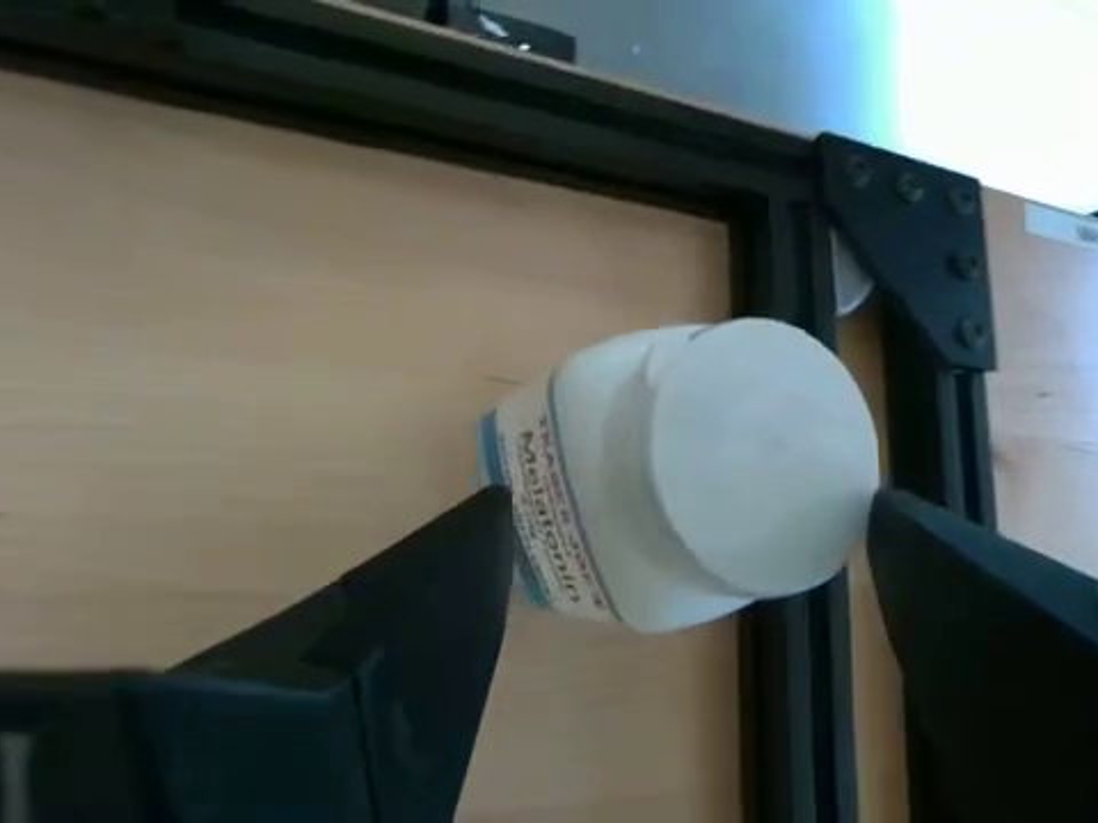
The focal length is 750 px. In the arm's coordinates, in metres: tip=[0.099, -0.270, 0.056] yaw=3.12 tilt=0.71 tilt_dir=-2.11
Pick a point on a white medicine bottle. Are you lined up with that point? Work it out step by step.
White medicine bottle: at (678, 504)
Spot straight below the gripper: (696, 538)
Gap right in the image ≈ -0.007 m
Gap up in the image ≈ 0.004 m
Image right, in the arm's axes = (cos(yaw), sin(yaw)) = (cos(3.12), sin(3.12)) = (-1.000, 0.022)
Image up, in the arm's axes = (-sin(yaw), cos(yaw)) = (-0.022, -1.000)
Move = gap right · image right + gap up · image up = -0.007 · (-1.000, 0.022) + 0.004 · (-0.022, -1.000) = (0.007, -0.004) m
Target = tip + move = (0.099, -0.270) + (0.007, -0.004) = (0.106, -0.274) m
Length of the move = √(0.007² + (-0.004)²) = 0.008 m
Lined up (within 0.02 m)? 0.008 < 0.02, so yes
